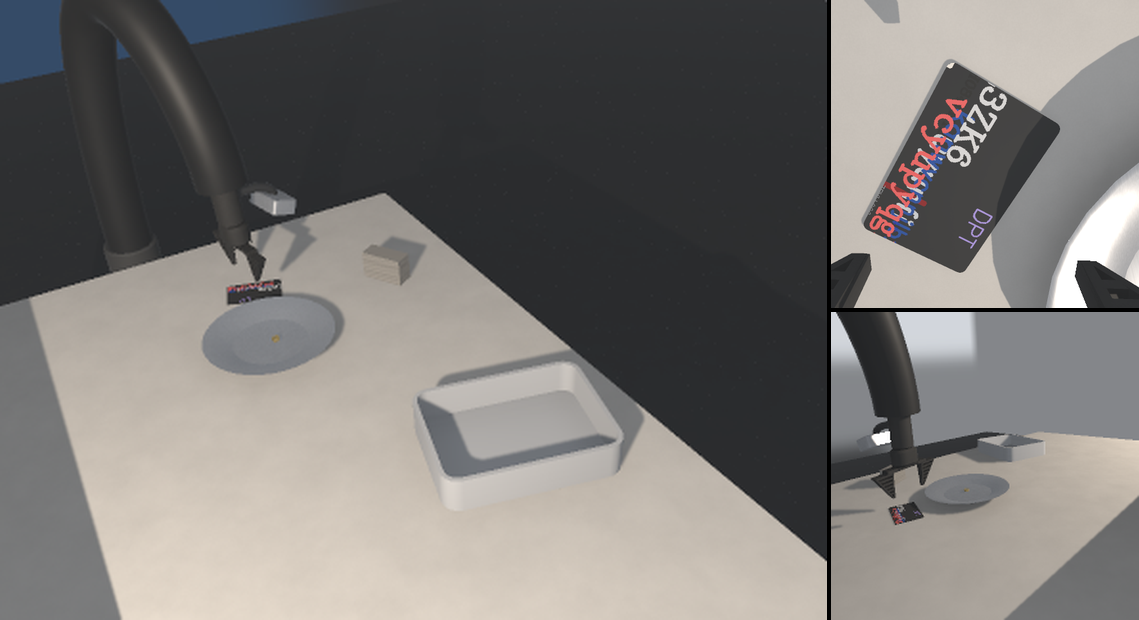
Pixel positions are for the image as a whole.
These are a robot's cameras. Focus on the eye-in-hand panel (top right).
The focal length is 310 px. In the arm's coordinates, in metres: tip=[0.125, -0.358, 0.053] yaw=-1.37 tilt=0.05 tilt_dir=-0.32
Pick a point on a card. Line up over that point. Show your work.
Card: at (960, 169)
Where the gripper would land: (972, 201)
Offset right in the picture ≈ -0.006 m
Offset up in the picture ≈ 0.016 m
Picture right, in the arm's axes = (cos(yaw), sin(yaw)) = (cos(-1.37), sin(-1.37)) = (0.199, -0.980)
Picture up, in the arm's axes = (-sin(yaw), cos(yaw)) = (0.980, 0.199)
Move = offset right · picture right + offset up · picture up = -0.006 · (0.199, -0.980) + 0.016 · (0.980, 0.199) = (0.014, 0.009) m
Target = tip + move = (0.125, -0.358) + (0.014, 0.009) = (0.139, -0.349) m
Distance to move = √(0.014² + 0.009²) = 0.017 m
Lined up already (within 0.02 m)? 0.017 < 0.02, so yes
